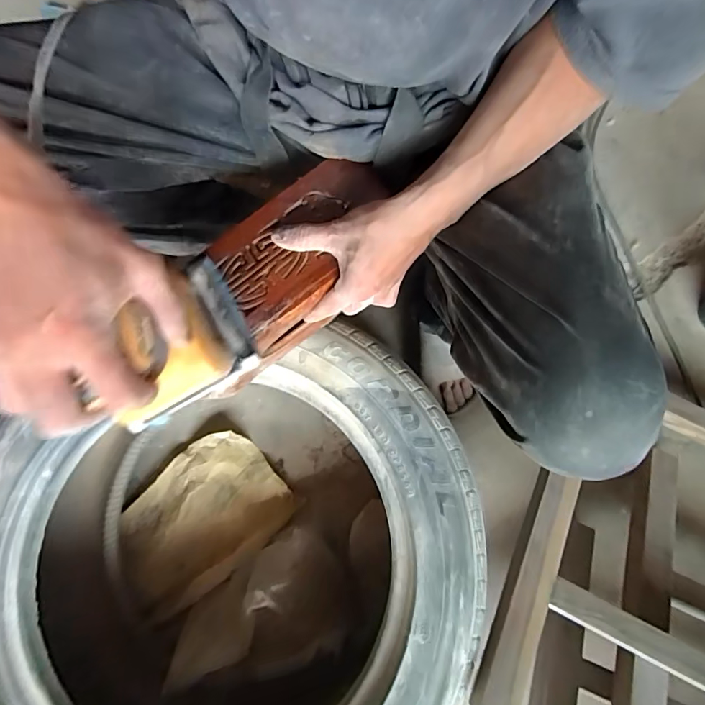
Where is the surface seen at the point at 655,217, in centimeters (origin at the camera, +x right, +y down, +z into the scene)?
(52.5, -23.4, 69.7)

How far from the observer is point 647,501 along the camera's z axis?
59.7 centimetres

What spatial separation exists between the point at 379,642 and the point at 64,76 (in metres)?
0.605

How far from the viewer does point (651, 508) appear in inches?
23.30

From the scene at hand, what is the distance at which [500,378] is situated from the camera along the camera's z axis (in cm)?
28.8

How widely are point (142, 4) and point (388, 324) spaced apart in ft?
1.602

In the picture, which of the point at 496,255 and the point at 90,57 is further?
the point at 90,57

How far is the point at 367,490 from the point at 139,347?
48.3cm

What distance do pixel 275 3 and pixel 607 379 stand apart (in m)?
0.304

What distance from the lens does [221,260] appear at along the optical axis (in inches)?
16.42

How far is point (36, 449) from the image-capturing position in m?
0.575

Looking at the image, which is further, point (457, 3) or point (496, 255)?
point (496, 255)

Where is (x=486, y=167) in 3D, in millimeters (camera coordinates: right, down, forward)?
(100, -137, 311)

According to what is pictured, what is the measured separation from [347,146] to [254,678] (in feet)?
2.276

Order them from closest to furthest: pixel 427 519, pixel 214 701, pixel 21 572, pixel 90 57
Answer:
pixel 90 57
pixel 427 519
pixel 21 572
pixel 214 701

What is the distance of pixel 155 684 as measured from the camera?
0.696 meters

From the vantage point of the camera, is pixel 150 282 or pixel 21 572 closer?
pixel 150 282

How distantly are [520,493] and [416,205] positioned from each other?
1.610 ft

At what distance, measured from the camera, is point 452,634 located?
0.484 metres

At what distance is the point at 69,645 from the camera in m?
0.724

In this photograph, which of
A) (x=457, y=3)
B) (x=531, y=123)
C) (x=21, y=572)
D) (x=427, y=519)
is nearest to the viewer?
(x=457, y=3)

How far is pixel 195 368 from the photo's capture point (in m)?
0.352

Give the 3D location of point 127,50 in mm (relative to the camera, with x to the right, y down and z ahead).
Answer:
(-188, -260, 392)
